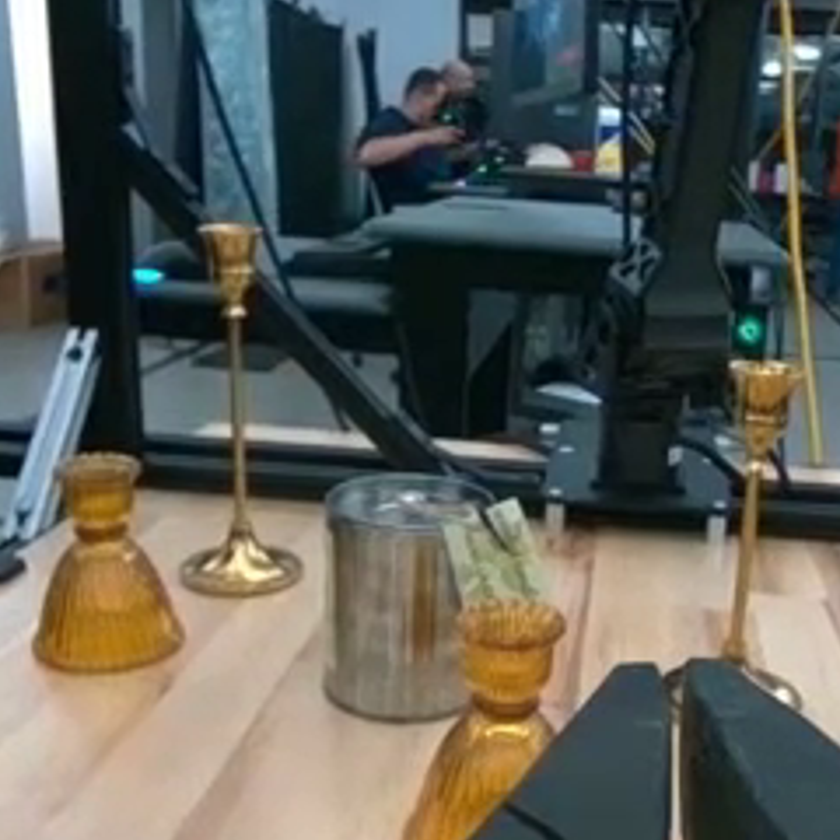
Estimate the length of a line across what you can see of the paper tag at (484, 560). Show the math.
Physical span ≈ 3.6 cm
Opposite edges: (453, 568), (538, 547)
Span in pixels = √((538 - 453)² + (568 - 547)²) = 88 px
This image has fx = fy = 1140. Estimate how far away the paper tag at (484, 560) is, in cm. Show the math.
Distance = focal length · physical span / span in pixels = 1140 · 3.6 / 88 = 46.6 cm
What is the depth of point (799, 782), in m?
0.078
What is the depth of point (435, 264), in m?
1.213
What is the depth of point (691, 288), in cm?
70.2
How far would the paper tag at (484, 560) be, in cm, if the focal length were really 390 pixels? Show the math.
Distance = focal length · physical span / span in pixels = 390 · 3.6 / 88 = 16.0 cm
